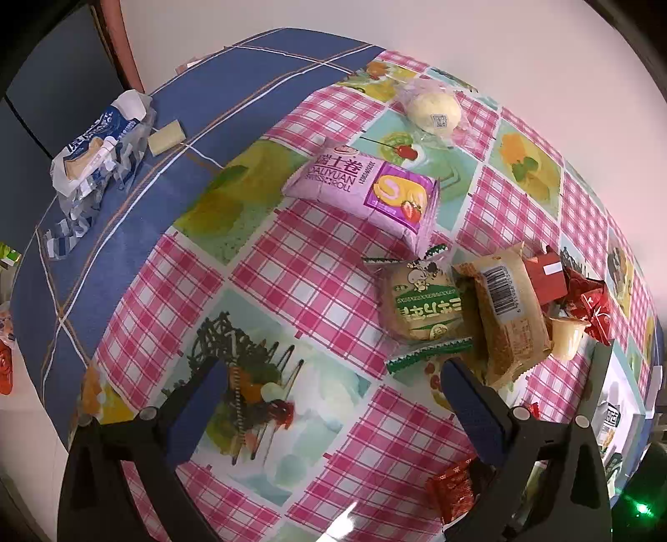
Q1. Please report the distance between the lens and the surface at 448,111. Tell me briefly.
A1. Looking through the camera, the surface at 448,111 is about 19.0 centimetres away.

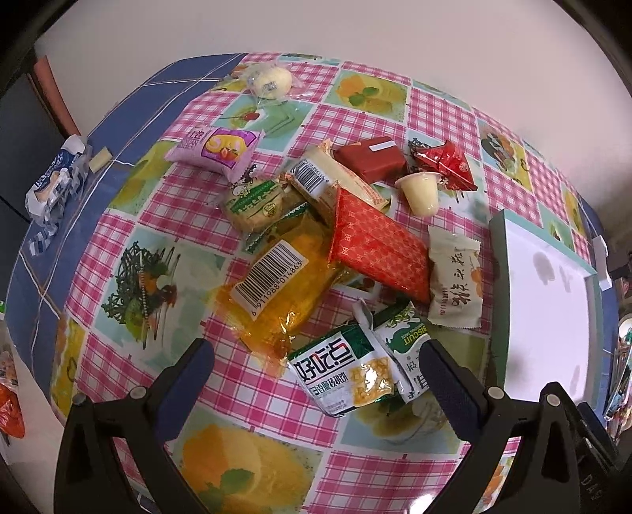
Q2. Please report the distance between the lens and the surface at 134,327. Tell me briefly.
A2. Looking through the camera, the surface at 134,327 is about 16.8 centimetres away.

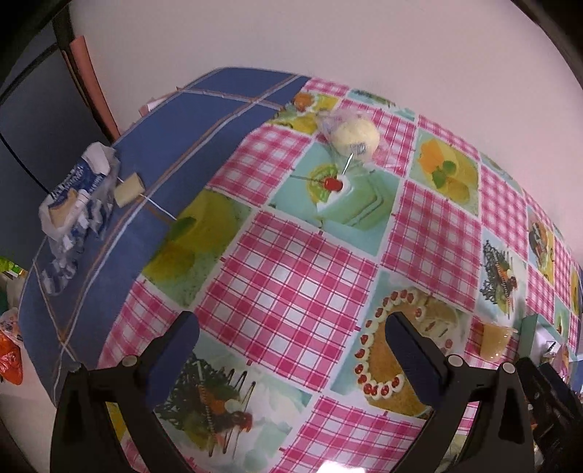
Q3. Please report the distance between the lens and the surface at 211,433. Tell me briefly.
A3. Looking through the camera, the surface at 211,433 is about 13.0 centimetres away.

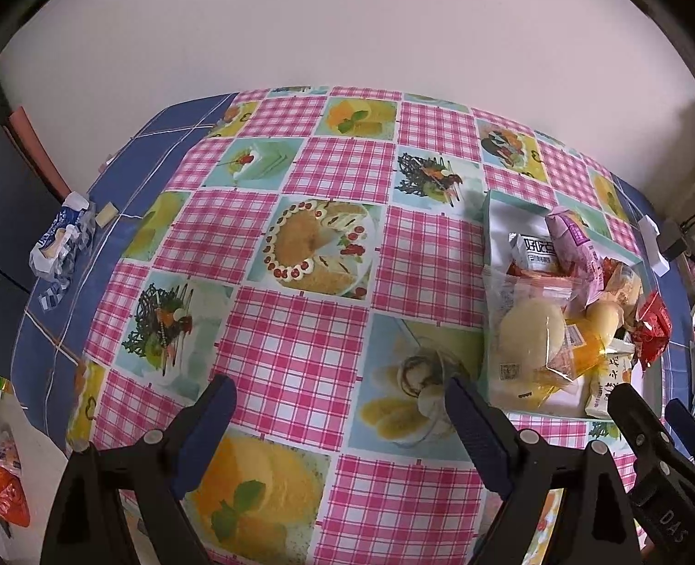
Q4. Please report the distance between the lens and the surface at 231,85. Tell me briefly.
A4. Looking through the camera, the surface at 231,85 is about 46.3 centimetres away.

